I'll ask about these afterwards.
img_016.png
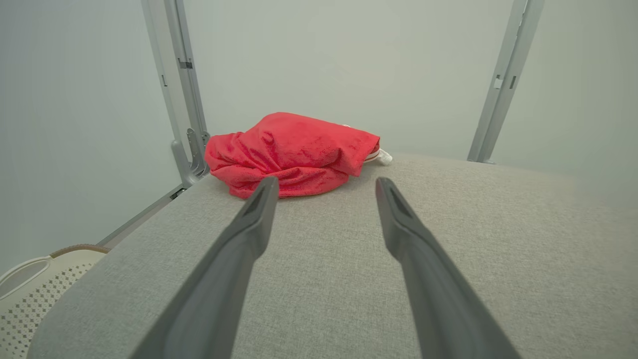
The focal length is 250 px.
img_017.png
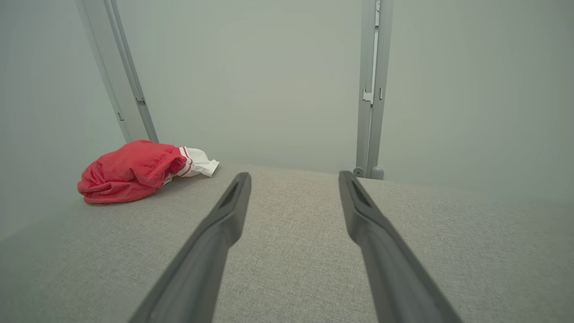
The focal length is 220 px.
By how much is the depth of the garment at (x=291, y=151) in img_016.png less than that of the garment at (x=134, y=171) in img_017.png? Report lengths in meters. 0.070 metres
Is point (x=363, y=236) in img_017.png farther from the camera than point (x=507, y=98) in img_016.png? no
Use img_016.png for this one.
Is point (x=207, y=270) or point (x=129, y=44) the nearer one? point (x=207, y=270)
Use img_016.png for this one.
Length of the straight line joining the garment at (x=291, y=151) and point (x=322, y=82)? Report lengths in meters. 0.530 metres
